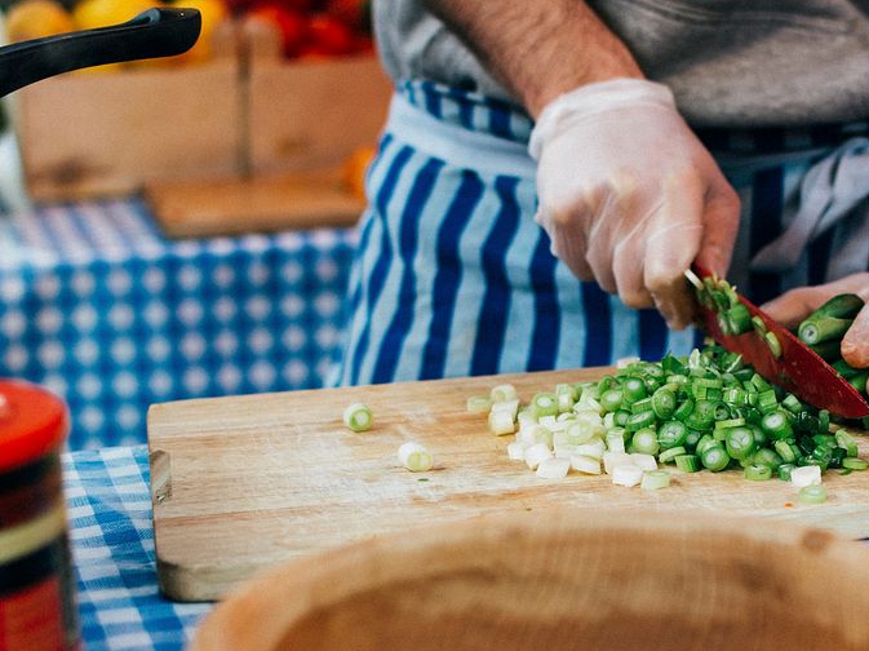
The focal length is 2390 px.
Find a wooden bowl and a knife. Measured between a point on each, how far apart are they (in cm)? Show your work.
Wooden bowl: pixel (577, 640), depth ~ 93.0 cm
Knife: pixel (789, 362), depth ~ 129.8 cm
Difference across the image ~ 15.5 cm
Depth difference = 129.8 - 93.0 = 36.8 cm
Total distance = sqrt(difference across the image**2 + depth difference**2) = sqrt(15.5**2 + 36.8**2) = 39.9 cm
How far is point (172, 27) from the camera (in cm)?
109.5
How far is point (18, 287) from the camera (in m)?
1.932
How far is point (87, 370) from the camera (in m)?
1.978
